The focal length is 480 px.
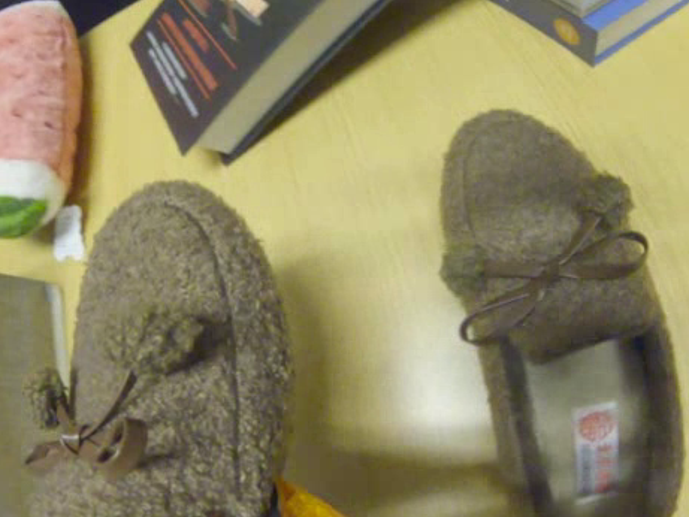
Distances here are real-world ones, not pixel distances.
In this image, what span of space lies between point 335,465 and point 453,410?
0.070 m

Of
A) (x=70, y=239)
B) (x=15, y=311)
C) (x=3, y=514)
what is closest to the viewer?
(x=3, y=514)

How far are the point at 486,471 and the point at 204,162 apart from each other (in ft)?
0.971

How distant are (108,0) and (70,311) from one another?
0.491m

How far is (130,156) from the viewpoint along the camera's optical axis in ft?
1.203

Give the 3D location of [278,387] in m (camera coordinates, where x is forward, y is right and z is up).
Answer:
(0.125, -0.017, -0.040)

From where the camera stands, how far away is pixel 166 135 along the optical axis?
36.1 centimetres

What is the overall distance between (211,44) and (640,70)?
29.1 cm

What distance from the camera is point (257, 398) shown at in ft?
0.390

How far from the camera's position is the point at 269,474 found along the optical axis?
113mm

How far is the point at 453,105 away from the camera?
0.945ft

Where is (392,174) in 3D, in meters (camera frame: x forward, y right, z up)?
(0.286, 0.030, 0.058)

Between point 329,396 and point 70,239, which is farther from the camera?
point 70,239

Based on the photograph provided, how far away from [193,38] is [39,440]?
34.8 centimetres

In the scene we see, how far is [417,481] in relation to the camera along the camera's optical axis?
217 mm

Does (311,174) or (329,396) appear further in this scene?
(311,174)

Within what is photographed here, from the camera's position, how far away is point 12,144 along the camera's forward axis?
288 mm

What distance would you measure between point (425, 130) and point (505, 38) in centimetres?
10.6

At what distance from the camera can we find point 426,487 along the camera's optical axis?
21.4cm

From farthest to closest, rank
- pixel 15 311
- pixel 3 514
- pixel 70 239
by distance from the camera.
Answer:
1. pixel 70 239
2. pixel 15 311
3. pixel 3 514

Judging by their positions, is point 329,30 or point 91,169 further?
point 91,169

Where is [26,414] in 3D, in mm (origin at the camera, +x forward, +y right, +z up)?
(259, -213, -123)

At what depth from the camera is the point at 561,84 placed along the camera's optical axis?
0.267m
